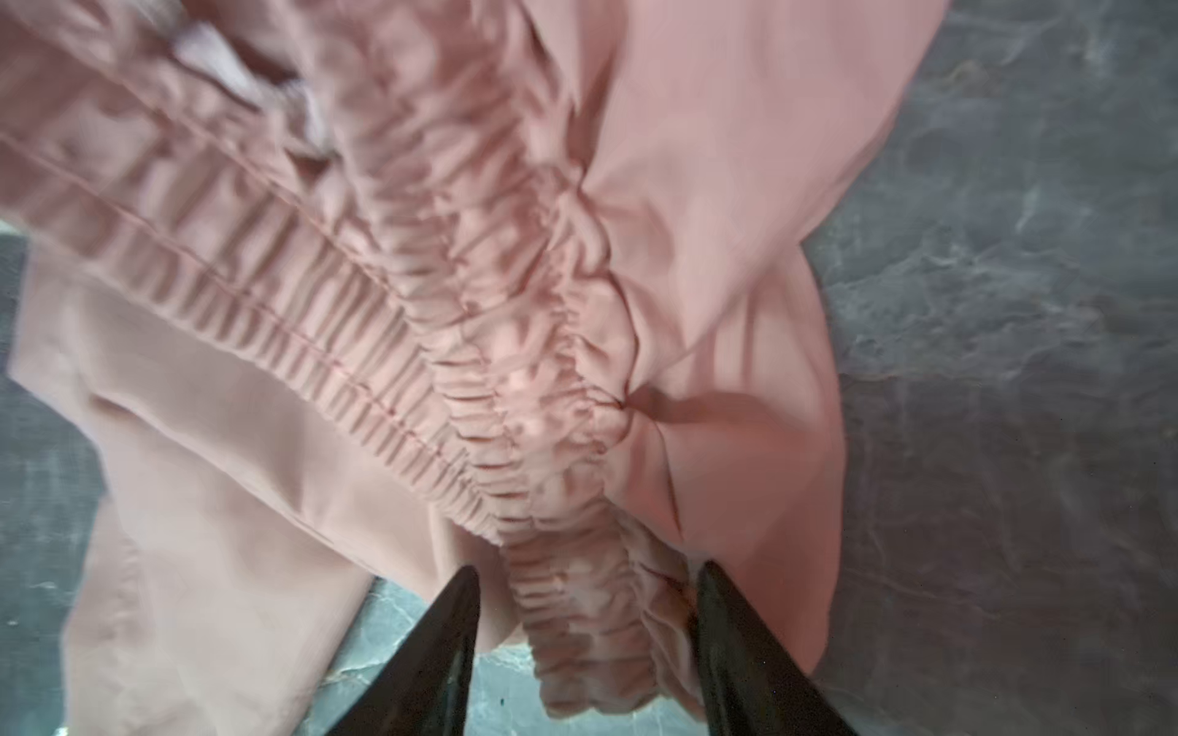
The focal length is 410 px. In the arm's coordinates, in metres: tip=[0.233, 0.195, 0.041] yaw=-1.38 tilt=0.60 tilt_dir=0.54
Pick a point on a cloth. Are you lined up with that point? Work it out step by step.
Cloth: at (468, 333)
Spot straight below the gripper: (577, 593)
Error right in the image ≈ -0.015 m
Error up in the image ≈ 0.053 m
Image right, in the arm's axes = (cos(yaw), sin(yaw)) = (cos(-1.38), sin(-1.38)) = (0.190, -0.982)
Image up, in the arm's axes = (-sin(yaw), cos(yaw)) = (0.982, 0.190)
Move = error right × image right + error up × image up = -0.015 × (0.190, -0.982) + 0.053 × (0.982, 0.190) = (0.049, 0.025) m
Goal = tip + move = (0.233, 0.195) + (0.049, 0.025) = (0.282, 0.220) m
Distance to move = √(0.049² + 0.025²) = 0.055 m
Lined up (within 0.02 m)? 0.055 ≥ 0.02, so no
